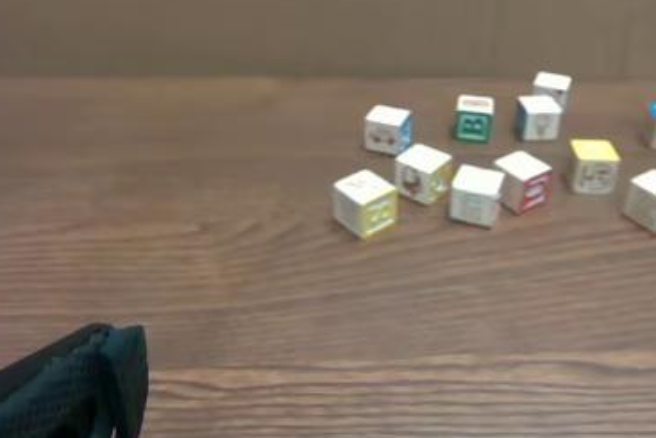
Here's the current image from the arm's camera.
Input: To wedge a folded napkin into the gap between the bee cube at (653,204) and the lettered cube at (363,190), which side of the bee cube at (653,204) should it go against, from the camera's view: left or right?
a. right
b. left
Output: b
Input: Which side of the lettered cube at (363,190), left or right in the image, would need padding to protect it from a sideways knock against the bee cube at (653,204)?
a. left
b. right
Output: b
